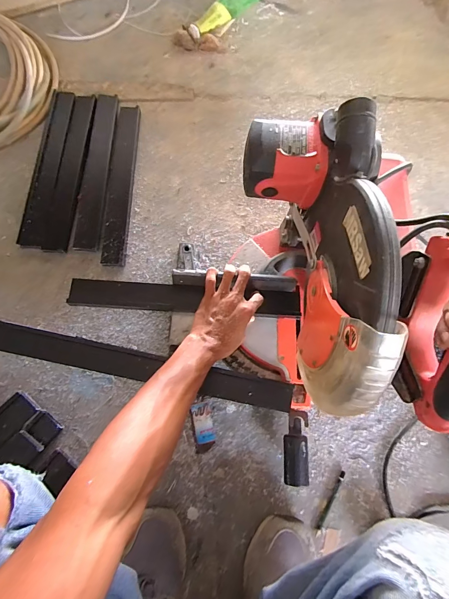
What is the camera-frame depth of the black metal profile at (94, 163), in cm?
71.8
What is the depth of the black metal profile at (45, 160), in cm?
71.1
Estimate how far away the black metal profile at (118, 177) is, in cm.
70.8
